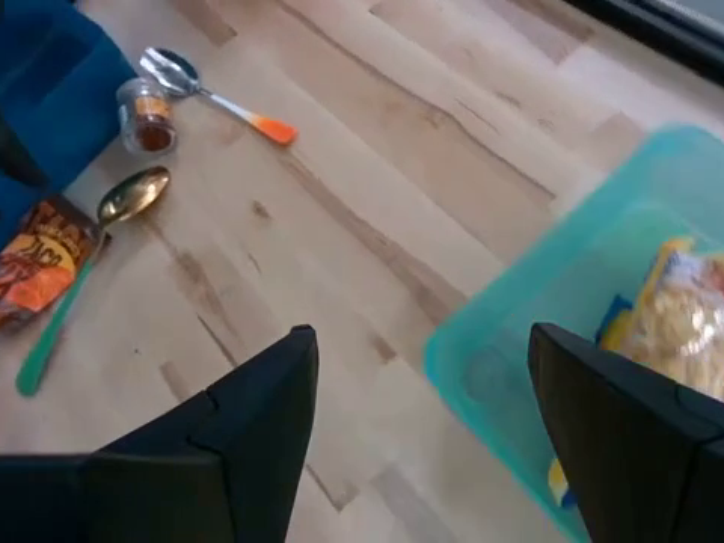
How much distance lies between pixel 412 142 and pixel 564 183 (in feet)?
0.363

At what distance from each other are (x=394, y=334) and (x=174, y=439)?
0.837ft

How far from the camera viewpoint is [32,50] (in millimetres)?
506

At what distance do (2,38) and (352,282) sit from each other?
1.455 ft

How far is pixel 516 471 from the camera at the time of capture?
0.266 metres

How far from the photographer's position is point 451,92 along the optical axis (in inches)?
14.24

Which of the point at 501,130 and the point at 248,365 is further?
the point at 501,130

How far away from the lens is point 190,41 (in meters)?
0.461

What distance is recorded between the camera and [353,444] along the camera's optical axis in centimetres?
29.6

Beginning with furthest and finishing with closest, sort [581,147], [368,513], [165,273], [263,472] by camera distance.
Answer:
[165,273] > [581,147] > [368,513] > [263,472]

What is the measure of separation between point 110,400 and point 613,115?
398 mm

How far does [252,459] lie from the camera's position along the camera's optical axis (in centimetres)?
6.9

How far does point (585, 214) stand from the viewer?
0.989 feet

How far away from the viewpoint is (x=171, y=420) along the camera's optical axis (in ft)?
0.219

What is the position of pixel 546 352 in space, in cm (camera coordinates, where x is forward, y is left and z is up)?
(10.8, -4.2, -1.8)

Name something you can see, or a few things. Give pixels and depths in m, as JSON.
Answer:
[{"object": "teal bin", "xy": [589, 287], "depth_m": 0.285}, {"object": "orange-handled spoon", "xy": [217, 103], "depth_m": 0.422}]

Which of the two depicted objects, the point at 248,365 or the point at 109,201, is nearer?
the point at 248,365

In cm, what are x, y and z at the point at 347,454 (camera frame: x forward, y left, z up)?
(29.5, 0.8, -11.0)
